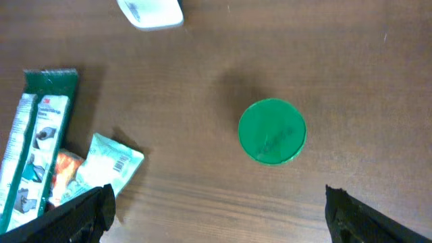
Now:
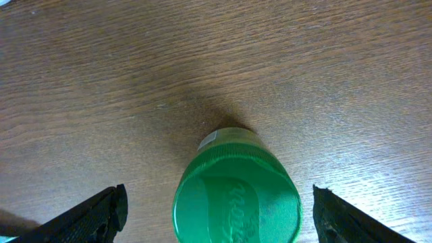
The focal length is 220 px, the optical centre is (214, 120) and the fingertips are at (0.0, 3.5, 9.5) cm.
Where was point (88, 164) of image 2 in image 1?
[180, 115]
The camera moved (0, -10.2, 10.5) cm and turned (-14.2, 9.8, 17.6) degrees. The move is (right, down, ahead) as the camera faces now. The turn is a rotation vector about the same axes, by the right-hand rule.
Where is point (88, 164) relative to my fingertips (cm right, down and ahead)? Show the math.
In image 1: (180, 115)
Lens distortion: small
Without the rotation = (180, 115) rotated by (14.2, -9.8, -17.6) degrees = (130, 76)
Shift in y = 76 - 164 = -88 px
Pixels from centre = 76 - 120 = -44 px
Depth = (focal length * move down - pixels from centre * move ahead) / shift = (220 * (-10.2) - (-44) * 10.5) / (-88) = (-2244 - (-462)) / (-88) = -1782 / (-88) = 20.2 cm
Right of the camera = (x - centre x) * depth / focal length = (88 - 214) * 20.2 / 220 = -11.6 cm
Down from the camera = (y - centre y) * depth / focal length = (164 - 120) * 20.2 / 220 = 4.0 cm
From the fingertips = (right, down, depth) - fingertips = (-11.6, 4.0, 20.2) - (0.0, 3.5, 9.5) = (-11.6, 0.5, 10.7) cm
Between the fingers? no
